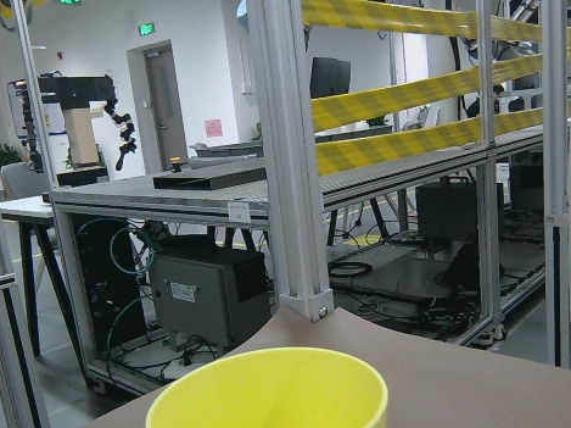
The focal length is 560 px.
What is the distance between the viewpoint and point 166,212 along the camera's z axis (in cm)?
167.2

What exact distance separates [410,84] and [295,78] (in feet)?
4.835

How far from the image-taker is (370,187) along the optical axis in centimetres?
155.7

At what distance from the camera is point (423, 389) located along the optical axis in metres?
0.352

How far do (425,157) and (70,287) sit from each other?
56.45 inches

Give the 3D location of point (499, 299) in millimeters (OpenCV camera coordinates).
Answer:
(915, 364, 2354)

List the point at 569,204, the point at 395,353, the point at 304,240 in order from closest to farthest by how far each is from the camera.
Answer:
the point at 395,353 → the point at 304,240 → the point at 569,204

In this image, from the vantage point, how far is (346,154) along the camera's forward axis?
1587mm

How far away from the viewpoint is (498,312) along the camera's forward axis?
2.347 meters

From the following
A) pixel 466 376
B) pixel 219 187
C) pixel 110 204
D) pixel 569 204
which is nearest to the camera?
pixel 466 376

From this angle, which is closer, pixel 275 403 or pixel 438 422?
pixel 275 403

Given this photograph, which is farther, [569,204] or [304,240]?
[569,204]

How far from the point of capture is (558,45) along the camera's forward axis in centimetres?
86.2

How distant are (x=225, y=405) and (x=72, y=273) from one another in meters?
2.168

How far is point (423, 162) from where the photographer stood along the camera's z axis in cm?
176.8

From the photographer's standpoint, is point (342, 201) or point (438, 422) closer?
point (438, 422)

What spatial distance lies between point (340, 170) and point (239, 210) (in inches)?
12.61

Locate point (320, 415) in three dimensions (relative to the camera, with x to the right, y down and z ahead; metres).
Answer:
(0.014, 0.078, 0.215)

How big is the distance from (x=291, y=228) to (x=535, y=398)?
212 mm

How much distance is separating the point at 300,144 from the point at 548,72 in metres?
0.619

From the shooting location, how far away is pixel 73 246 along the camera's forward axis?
2.227 meters

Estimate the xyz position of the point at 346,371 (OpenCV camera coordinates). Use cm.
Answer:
(2.2, 5.8, 20.6)

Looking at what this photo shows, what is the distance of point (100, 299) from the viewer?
2345mm
